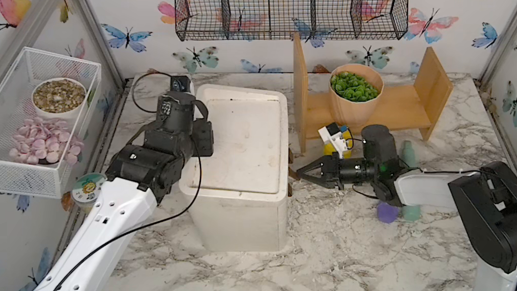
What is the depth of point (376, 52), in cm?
121.4
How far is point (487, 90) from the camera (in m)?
1.26
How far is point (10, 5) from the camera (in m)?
0.80
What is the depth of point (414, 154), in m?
1.05
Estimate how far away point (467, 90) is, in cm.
120.7
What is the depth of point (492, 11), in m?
1.06
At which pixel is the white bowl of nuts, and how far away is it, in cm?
(52, 97), 73.2 cm
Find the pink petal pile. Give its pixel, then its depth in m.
(37, 140), 0.638 m
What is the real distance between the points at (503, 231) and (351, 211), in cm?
46.5
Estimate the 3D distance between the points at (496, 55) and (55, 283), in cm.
122.8
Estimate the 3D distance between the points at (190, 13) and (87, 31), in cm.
30.4
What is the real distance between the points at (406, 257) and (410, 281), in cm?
5.3
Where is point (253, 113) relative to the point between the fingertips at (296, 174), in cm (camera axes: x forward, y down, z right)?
-3.6, -13.8, -9.7
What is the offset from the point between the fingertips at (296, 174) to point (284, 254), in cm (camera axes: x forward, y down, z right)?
1.4, 18.6, -2.8
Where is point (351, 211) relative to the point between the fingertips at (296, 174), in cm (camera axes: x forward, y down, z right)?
7.9, 10.4, 14.0
